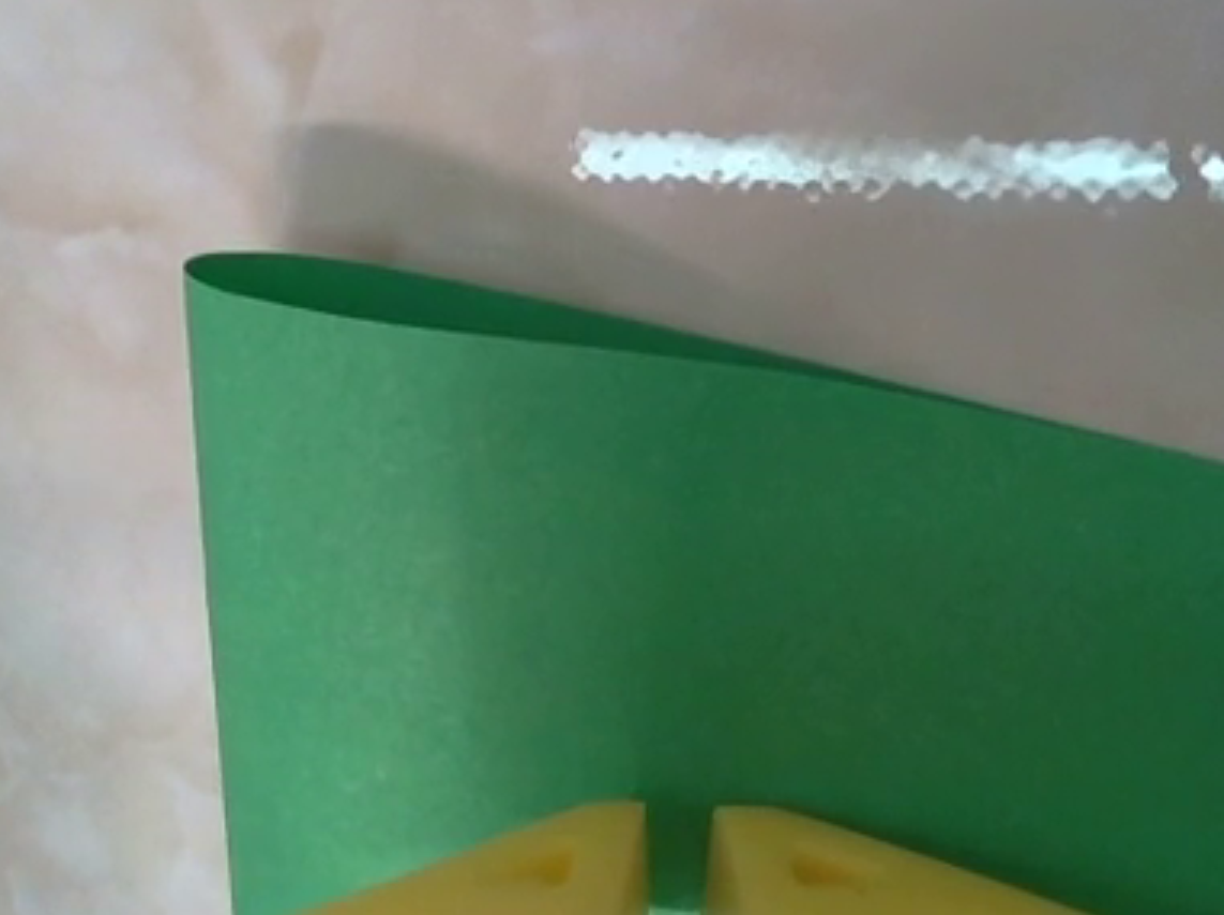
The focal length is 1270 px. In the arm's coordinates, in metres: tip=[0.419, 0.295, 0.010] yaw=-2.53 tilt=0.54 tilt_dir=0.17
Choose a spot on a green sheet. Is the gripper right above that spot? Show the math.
Green sheet: pixel (547, 560)
Where the gripper would land: (691, 859)
Gap right in the image ≈ -0.009 m
Gap up in the image ≈ 0.024 m
Image right, in the arm's axes = (cos(yaw), sin(yaw)) = (cos(-2.53), sin(-2.53)) = (-0.819, -0.574)
Image up, in the arm's axes = (-sin(yaw), cos(yaw)) = (0.574, -0.819)
Move = gap right × image right + gap up × image up = -0.009 × (-0.819, -0.574) + 0.024 × (0.574, -0.819) = (0.021, -0.014) m
Goal = tip + move = (0.419, 0.295) + (0.021, -0.014) = (0.440, 0.281) m
Distance to move = √(0.021² + (-0.014)²) = 0.025 m
Lined up (within 0.02 m)? 0.025 ≥ 0.02, so no
